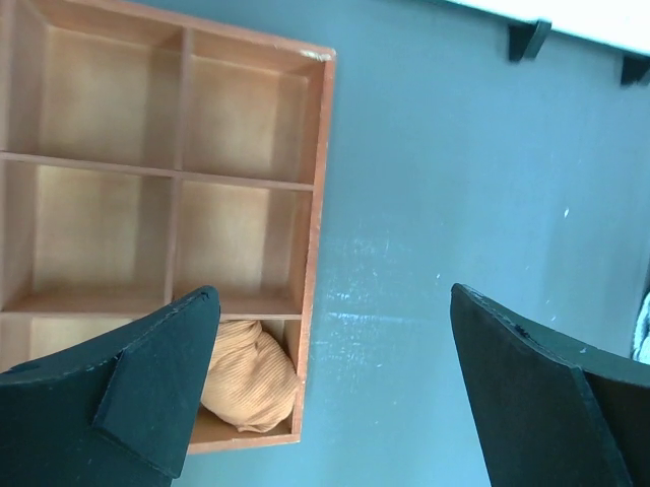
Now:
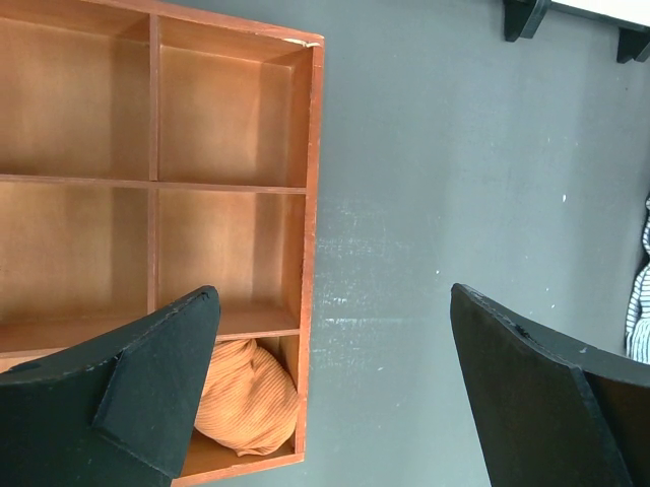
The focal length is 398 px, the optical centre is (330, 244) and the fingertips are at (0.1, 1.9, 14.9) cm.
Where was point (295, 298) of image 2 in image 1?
[299, 286]
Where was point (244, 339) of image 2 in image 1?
[250, 320]
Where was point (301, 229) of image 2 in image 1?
[307, 223]
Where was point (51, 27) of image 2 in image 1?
[100, 37]
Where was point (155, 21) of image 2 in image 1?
[189, 33]
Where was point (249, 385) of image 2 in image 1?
[252, 364]
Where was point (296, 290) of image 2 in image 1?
[300, 278]
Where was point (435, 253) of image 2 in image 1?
[437, 257]
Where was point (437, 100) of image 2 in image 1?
[442, 114]
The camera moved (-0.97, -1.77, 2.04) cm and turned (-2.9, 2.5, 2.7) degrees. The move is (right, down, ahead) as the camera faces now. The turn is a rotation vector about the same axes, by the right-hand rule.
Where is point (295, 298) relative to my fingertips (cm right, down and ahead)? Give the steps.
In image 1: (299, 286)
Lens distortion: small
With the camera's turn undone = (299, 286) rotated by (2.9, -2.5, -2.7) degrees = (283, 268)
Disparity in y = 268 − 298 = -30 px
Pixels from centre = 268 − 244 = 24 px
Depth = (focal length × move down − pixels from centre × move ahead) / disparity = (398 × (-1.77) − 24 × 2.04) / (-30) = (-704.46 − 48.96) / (-30) = -753.42 / (-30) = 25.1 cm
Right of the camera = (x − centre x) × depth / focal length = (295 − 330) × 25.1 / 398 = -2.2 cm
Down from the camera = (y − centre y) × depth / focal length = (298 − 244) × 25.1 / 398 = 3.4 cm
From the fingertips = (right, down, depth) − fingertips = (-2.2, 3.4, 25.1) − (0.1, 1.9, 14.9) = (-2.3, 1.5, 10.2) cm
Would closing now pinch that exact spot? no
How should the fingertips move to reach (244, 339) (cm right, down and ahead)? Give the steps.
In image 1: (250, 320)
Lens distortion: small
With the camera's turn undone = (250, 320) rotated by (2.9, -2.5, -2.7) degrees = (236, 304)
Disparity in y = 304 − 339 = -35 px
Pixels from centre = 304 − 244 = 60 px
Depth = (focal length × move down − pixels from centre × move ahead) / disparity = (398 × (-1.77) − 60 × 2.04) / (-35) = (-704.46 − 122.4) / (-35) = -826.86 / (-35) = 23.6 cm
Right of the camera = (x − centre x) × depth / focal length = (244 − 330) × 23.6 / 398 = -5.1 cm
Down from the camera = (y − centre y) × depth / focal length = (339 − 244) × 23.6 / 398 = 5.6 cm
From the fingertips = (right, down, depth) − fingertips = (-5.1, 5.6, 23.6) − (0.1, 1.9, 14.9) = (-5.2, 3.7, 8.7) cm
Would closing now pinch that exact spot? no
